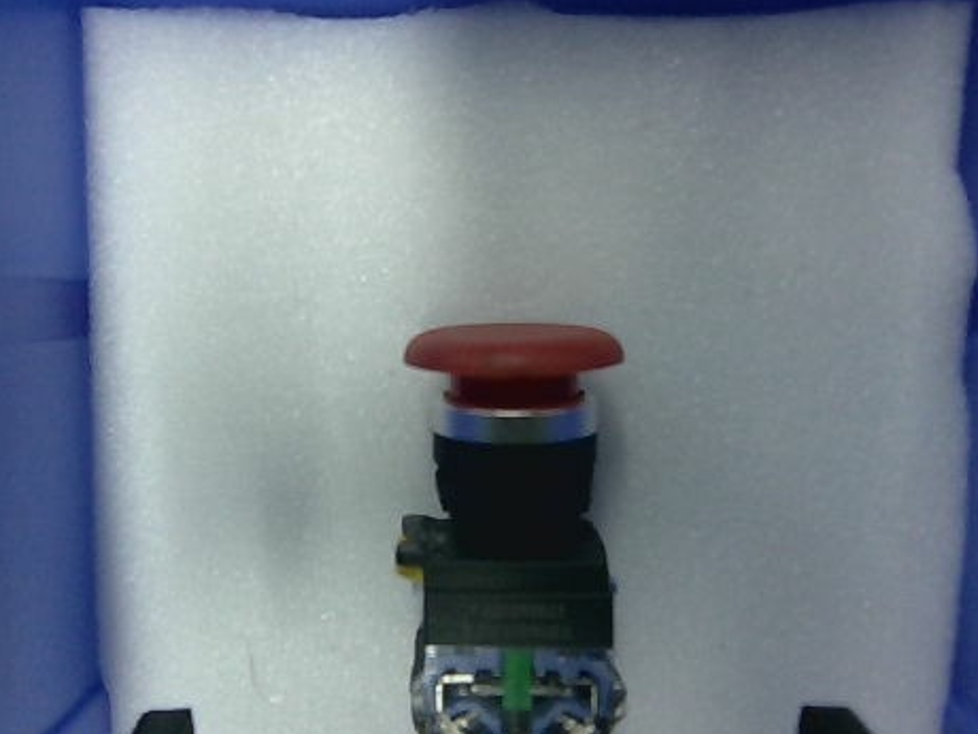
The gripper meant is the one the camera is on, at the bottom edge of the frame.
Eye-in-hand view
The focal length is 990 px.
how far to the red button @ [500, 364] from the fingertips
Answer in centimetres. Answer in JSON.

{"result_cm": 5.9}

